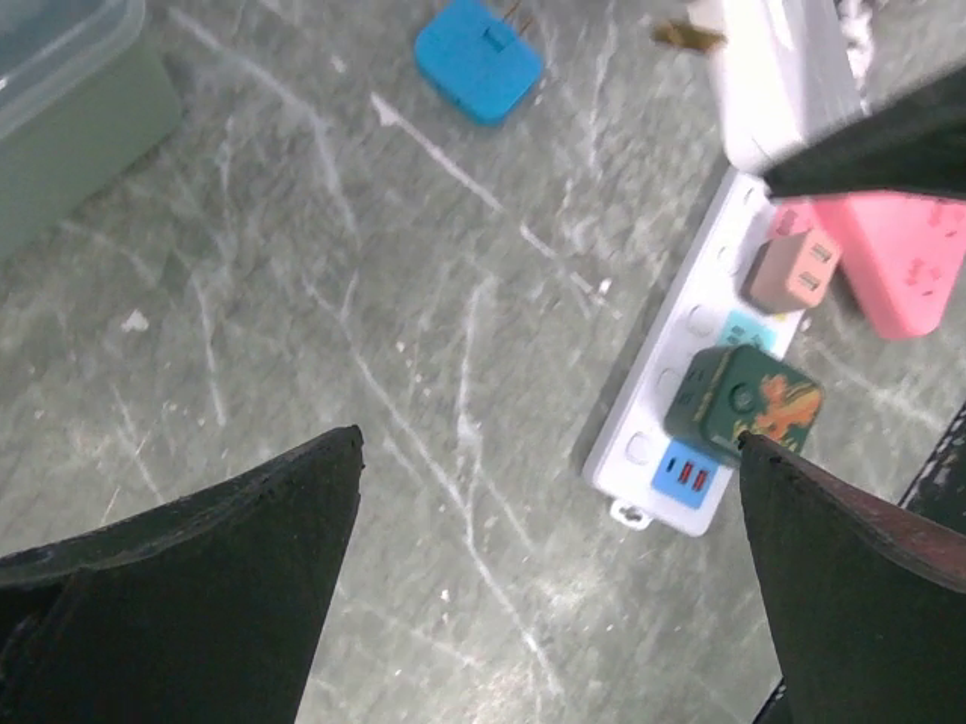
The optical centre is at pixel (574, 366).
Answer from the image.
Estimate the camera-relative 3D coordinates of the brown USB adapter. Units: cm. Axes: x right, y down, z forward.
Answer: 11.9, -5.6, 35.1
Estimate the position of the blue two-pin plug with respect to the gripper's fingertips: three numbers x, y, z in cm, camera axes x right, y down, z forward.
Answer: -5.1, -19.5, 22.7
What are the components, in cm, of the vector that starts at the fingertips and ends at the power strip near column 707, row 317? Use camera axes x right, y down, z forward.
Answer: 8.5, -4.6, 23.9
